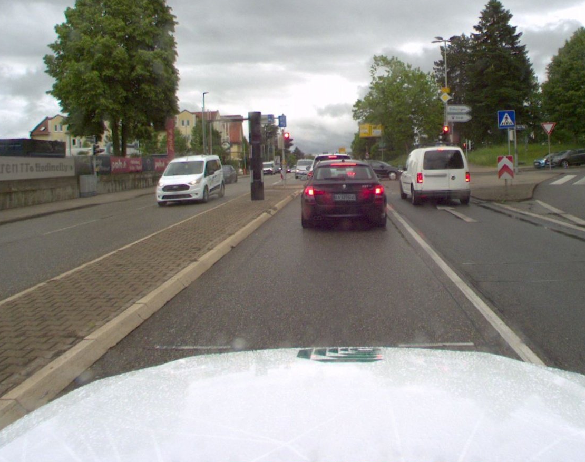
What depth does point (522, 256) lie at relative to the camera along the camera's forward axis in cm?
754

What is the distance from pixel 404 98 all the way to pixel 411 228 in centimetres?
5319

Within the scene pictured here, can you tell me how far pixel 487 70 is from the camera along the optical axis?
58.1 meters

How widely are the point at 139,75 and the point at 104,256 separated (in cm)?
3619

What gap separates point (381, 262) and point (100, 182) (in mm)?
24282

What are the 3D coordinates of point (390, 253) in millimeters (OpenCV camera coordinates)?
(1583, 322, 8135)

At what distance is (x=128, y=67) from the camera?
41.5m

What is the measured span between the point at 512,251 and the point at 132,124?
39.4m

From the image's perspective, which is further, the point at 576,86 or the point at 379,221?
the point at 576,86

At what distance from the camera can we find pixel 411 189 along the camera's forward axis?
16313mm

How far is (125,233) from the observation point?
11.9 meters

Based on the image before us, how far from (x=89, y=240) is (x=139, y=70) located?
33044 millimetres

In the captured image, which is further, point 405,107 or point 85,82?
point 405,107

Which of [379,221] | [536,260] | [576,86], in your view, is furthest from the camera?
[576,86]

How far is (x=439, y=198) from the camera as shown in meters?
15.6

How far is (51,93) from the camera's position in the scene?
4290 cm

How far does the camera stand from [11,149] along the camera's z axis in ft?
128

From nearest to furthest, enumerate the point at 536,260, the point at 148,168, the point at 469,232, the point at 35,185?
the point at 536,260, the point at 469,232, the point at 35,185, the point at 148,168

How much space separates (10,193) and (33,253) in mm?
12679

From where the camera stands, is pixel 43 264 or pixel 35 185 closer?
pixel 43 264

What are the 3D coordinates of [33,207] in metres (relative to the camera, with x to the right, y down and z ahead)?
(-10.25, -1.03, 21.45)

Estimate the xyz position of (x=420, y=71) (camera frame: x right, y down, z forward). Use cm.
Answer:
(1525, -1849, 5732)

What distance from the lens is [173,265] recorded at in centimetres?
718
